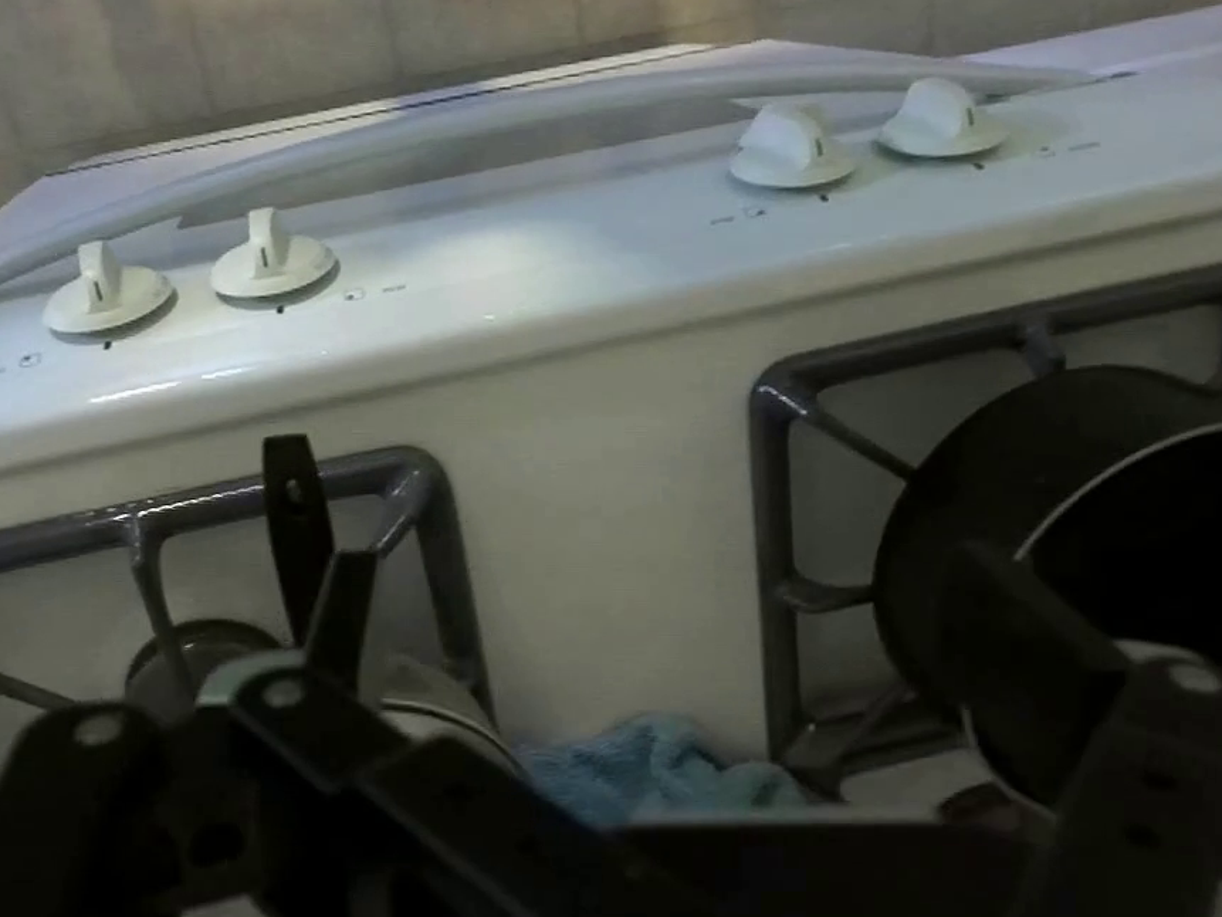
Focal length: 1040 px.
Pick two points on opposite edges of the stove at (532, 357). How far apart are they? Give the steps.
Actual size ~ 33.5 cm
Endpoints: (493, 97), (590, 733)
Size in the image = sqrt((590 - 493)**2 + (733 - 97)**2) = 643 px
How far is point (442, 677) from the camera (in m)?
0.497
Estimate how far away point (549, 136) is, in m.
0.558
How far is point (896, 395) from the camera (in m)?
0.476
